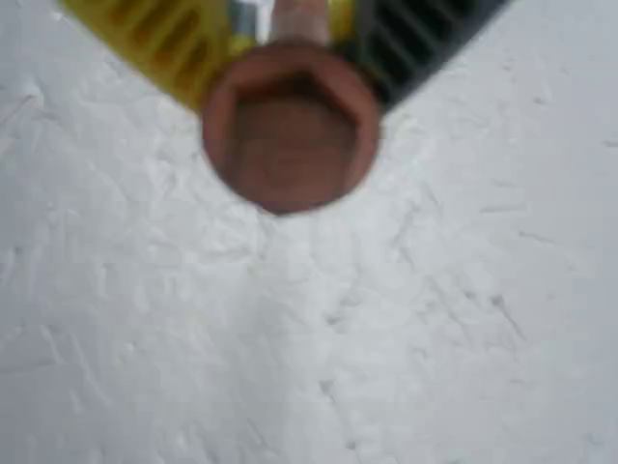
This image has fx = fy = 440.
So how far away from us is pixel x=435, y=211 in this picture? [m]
0.20
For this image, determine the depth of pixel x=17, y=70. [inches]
8
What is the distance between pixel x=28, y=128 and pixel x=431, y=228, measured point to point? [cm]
19
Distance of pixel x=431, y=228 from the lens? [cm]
20
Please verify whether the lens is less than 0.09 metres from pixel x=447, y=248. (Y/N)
N
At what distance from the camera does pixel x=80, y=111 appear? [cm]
20
